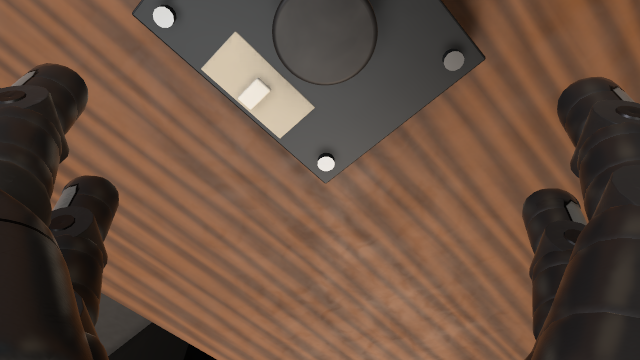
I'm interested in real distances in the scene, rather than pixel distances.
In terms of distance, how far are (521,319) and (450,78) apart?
39.1cm

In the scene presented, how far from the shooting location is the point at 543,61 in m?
0.403

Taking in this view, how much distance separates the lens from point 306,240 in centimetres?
53.0

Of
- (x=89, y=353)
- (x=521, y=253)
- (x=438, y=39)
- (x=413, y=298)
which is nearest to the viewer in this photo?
(x=89, y=353)

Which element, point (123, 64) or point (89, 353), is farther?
point (123, 64)

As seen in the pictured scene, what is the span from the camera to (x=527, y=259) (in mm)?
537

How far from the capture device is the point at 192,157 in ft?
1.542

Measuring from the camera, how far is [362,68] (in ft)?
1.084

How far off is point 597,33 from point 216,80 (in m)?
0.332

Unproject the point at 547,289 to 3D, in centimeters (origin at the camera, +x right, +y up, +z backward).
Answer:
(5.6, -2.7, -10.9)

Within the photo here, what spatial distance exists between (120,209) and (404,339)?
16.30 inches

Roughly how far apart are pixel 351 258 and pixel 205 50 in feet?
0.992

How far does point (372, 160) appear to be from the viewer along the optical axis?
0.466 meters

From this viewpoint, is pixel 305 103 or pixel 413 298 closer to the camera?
pixel 305 103

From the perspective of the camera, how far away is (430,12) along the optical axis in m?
0.339

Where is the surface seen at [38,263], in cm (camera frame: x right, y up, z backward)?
(-3.8, -1.1, -6.0)

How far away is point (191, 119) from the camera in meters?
0.445

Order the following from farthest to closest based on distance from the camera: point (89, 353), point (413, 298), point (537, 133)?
point (413, 298) → point (537, 133) → point (89, 353)

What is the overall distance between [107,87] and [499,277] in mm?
494

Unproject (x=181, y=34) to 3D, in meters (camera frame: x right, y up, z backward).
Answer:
(-0.110, 0.116, -0.354)

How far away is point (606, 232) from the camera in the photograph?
0.067 meters
